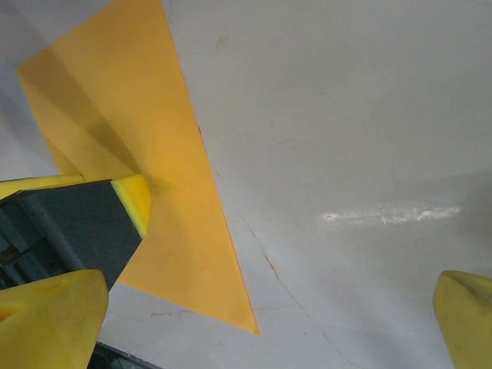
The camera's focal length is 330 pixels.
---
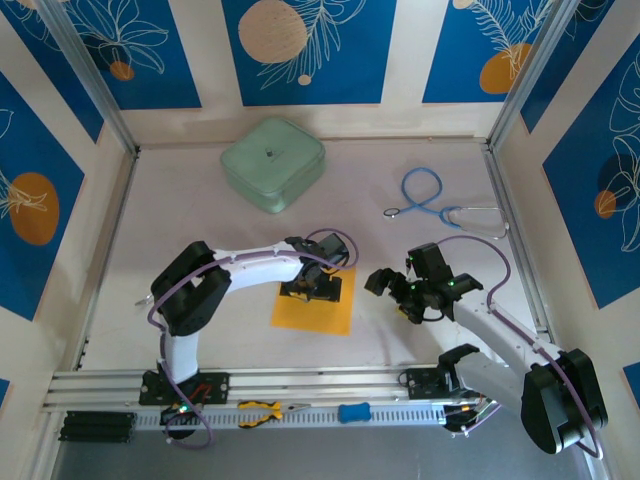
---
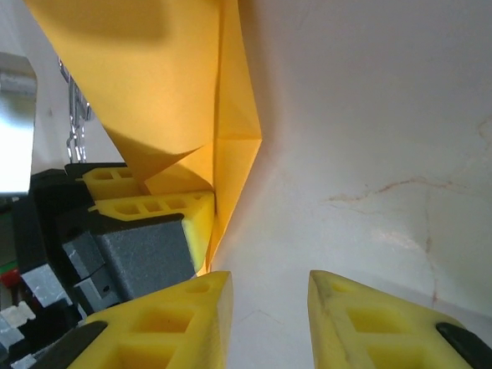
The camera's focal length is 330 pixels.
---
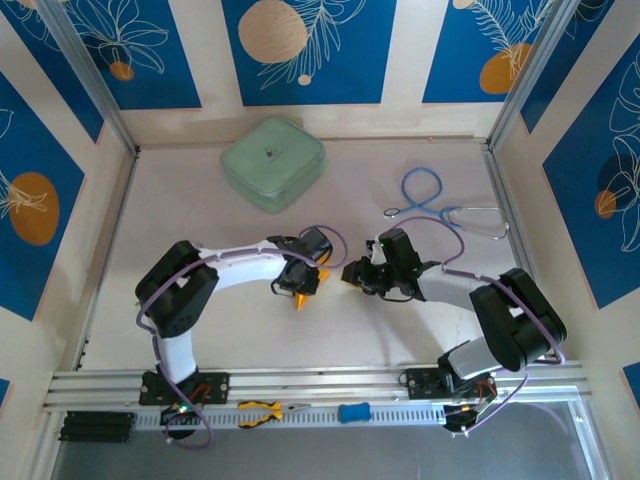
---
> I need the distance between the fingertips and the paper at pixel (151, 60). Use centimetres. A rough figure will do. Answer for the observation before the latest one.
9
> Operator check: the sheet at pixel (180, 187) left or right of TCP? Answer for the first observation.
left
